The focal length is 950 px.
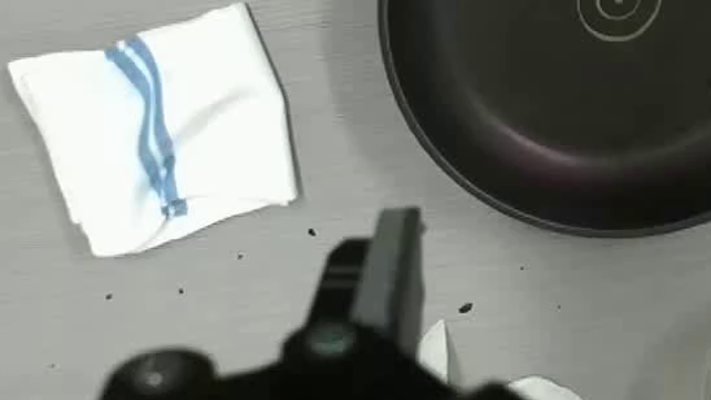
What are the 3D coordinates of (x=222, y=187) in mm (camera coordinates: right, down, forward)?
(-93, -10, 704)

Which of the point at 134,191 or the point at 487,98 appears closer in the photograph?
the point at 487,98

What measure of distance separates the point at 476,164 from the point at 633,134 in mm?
112

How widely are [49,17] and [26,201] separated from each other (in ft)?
0.474

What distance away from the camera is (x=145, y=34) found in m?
0.658

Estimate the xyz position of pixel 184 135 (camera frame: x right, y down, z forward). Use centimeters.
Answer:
(-11.7, -4.6, 69.1)

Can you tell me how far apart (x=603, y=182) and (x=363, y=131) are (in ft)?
0.562

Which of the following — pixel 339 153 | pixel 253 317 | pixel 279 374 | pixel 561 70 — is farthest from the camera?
pixel 253 317

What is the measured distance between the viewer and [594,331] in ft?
2.384

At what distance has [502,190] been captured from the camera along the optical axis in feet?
2.069

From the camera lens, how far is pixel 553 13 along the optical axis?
0.614 meters

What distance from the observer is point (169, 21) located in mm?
651

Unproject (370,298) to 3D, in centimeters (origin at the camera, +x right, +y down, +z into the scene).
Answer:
(0.2, 1.3, 13.0)

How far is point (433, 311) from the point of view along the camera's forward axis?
0.736 m

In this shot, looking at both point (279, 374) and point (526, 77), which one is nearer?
point (279, 374)

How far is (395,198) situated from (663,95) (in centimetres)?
20.6

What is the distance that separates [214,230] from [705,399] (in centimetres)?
40.6

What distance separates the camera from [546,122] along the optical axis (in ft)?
2.122

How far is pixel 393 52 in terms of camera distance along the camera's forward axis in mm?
609

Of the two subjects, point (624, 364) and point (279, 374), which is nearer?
point (279, 374)

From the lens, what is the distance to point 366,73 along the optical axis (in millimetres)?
654

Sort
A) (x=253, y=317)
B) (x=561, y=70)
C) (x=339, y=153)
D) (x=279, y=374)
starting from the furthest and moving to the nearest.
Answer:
(x=253, y=317)
(x=339, y=153)
(x=561, y=70)
(x=279, y=374)

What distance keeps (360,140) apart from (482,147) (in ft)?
0.289
